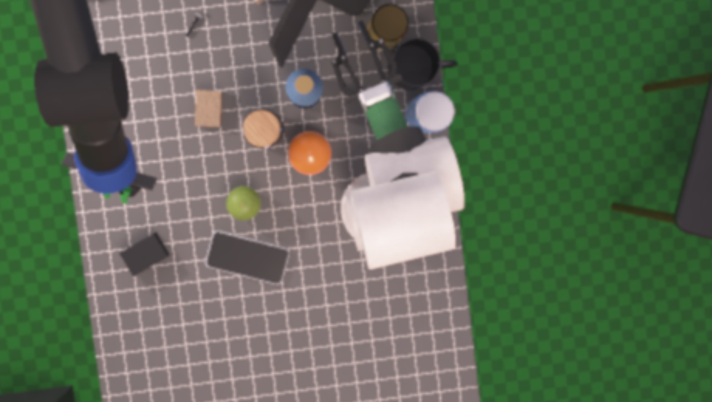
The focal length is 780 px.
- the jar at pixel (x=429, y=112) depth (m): 1.35
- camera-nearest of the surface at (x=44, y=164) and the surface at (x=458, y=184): surface at (x=458, y=184)
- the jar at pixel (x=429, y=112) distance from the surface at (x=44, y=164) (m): 1.47
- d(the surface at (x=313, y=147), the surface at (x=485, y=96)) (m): 1.13
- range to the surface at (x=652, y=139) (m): 2.45
